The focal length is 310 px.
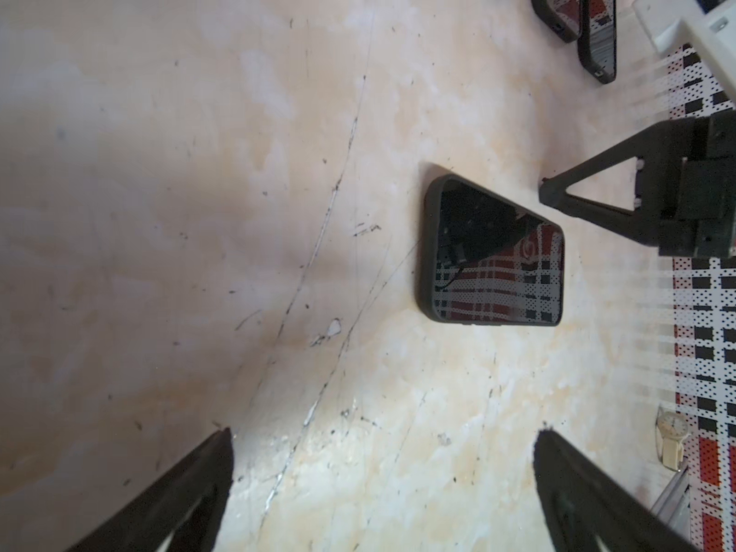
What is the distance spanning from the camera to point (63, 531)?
0.089m

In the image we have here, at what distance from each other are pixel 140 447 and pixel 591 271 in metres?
0.349

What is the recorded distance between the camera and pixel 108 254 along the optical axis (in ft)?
0.310

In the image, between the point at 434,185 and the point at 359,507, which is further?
the point at 434,185

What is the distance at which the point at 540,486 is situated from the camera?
0.089 m

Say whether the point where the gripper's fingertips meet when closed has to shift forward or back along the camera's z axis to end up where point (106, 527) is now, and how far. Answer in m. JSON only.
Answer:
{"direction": "back", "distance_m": 0.029}

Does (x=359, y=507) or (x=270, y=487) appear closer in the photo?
(x=270, y=487)

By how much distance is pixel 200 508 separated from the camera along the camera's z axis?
0.285 feet

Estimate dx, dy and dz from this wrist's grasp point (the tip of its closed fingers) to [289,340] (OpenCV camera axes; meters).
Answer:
(-0.035, -0.027, 0.029)

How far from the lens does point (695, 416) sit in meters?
0.496

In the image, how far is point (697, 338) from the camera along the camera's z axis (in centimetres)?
49.6

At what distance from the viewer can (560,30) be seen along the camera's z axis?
255 millimetres

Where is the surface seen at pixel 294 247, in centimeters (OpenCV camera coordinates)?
(-2.9, -1.1, 12.6)

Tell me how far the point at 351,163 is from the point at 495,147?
0.387 ft

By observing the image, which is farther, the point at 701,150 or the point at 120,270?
the point at 701,150

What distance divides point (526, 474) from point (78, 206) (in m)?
0.276

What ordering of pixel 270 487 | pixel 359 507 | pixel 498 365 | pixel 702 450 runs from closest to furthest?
pixel 270 487
pixel 359 507
pixel 498 365
pixel 702 450

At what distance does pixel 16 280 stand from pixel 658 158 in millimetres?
274

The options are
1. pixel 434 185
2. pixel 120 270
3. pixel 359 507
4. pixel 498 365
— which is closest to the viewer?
pixel 120 270

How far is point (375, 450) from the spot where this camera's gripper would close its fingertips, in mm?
57

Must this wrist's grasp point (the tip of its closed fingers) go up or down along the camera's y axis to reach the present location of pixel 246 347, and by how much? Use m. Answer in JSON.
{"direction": "up", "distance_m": 0.026}

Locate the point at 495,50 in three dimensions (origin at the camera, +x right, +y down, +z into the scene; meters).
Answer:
(0.088, -0.145, 0.207)

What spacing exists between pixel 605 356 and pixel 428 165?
28.5 cm

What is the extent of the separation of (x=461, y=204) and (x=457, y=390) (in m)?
0.099

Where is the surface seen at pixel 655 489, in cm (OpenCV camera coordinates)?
(38.4, 26.6, 39.6)

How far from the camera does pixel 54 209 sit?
0.290 ft

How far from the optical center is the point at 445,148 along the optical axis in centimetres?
17.7
